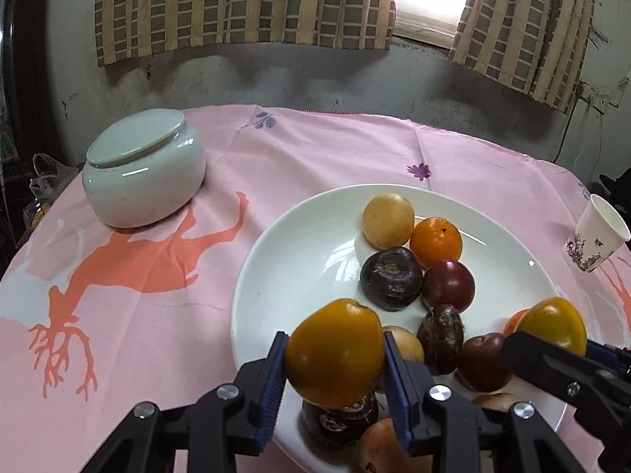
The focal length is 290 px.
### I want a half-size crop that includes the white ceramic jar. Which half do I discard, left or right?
right

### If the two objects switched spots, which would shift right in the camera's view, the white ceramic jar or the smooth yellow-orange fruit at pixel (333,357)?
the white ceramic jar

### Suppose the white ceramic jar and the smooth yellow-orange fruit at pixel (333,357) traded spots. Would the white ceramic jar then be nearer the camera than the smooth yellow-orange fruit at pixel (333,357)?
yes

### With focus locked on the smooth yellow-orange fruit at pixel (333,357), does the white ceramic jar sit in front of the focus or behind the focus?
behind the focus

